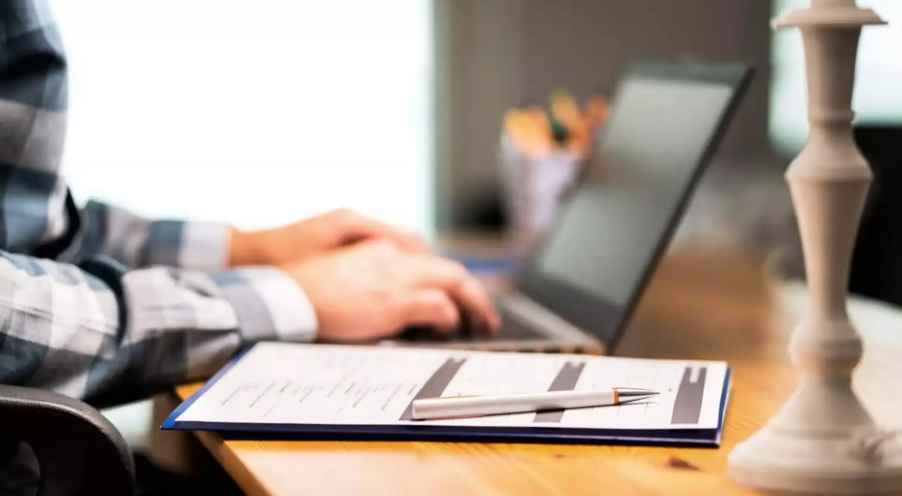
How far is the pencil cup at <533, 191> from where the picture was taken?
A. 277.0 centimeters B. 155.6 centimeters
B.
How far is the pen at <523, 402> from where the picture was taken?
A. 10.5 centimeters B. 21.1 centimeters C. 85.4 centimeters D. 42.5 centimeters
C.
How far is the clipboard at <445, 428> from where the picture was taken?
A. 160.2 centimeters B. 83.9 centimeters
B.
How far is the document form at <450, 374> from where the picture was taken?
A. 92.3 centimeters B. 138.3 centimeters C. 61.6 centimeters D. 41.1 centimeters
A.
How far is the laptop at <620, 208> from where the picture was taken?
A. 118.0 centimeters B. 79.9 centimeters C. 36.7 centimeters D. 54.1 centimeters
A.
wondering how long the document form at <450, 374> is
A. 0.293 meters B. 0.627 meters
A.
